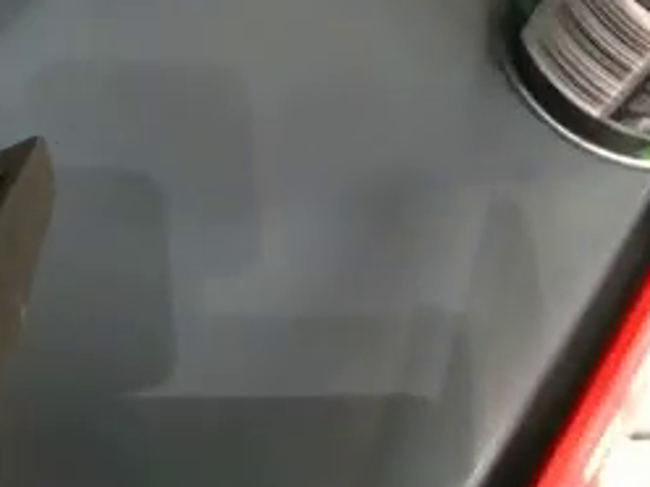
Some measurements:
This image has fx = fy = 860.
The camera is separated from the spot at column 158, row 189 by 174 mm.
The image puts the spot at column 66, row 438 at a depth of 157 mm.
The spot at column 376, row 417 has a depth from the camera of 164 mm.
The z-distance from the camera to the spot at column 155, row 244 is 170 mm.
In this image, the depth of the spot at column 488, row 433 is roughly 165 mm.
